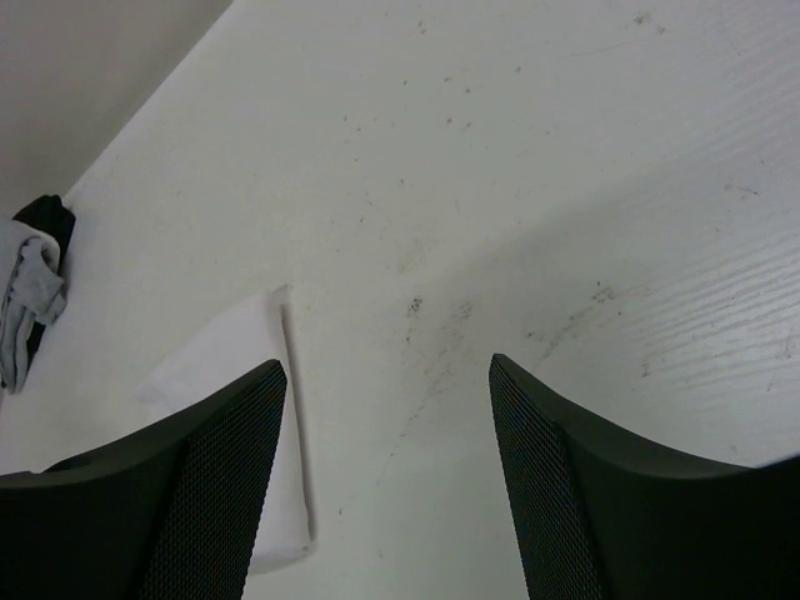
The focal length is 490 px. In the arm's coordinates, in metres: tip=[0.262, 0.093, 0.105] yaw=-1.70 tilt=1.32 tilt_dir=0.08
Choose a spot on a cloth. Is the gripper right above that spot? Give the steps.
Cloth: at (240, 338)
Going straight down, the gripper lands at: (521, 404)
Offset right in the image ≈ -0.206 m
Offset up in the image ≈ 0.070 m
Image right, in the arm's axes = (cos(yaw), sin(yaw)) = (cos(-1.70), sin(-1.70)) = (-0.129, -0.992)
Image up, in the arm's axes = (-sin(yaw), cos(yaw)) = (0.992, -0.129)
Move = offset right * image right + offset up * image up = -0.206 * (-0.129, -0.992) + 0.070 * (0.992, -0.129) = (0.096, 0.195) m
Goal = tip + move = (0.262, 0.093) + (0.096, 0.195) = (0.358, 0.288) m
Length of the move = sqrt(0.096^2 + 0.195^2) = 0.217 m
Lined up (within 0.02 m)? 0.217 >= 0.02, so no
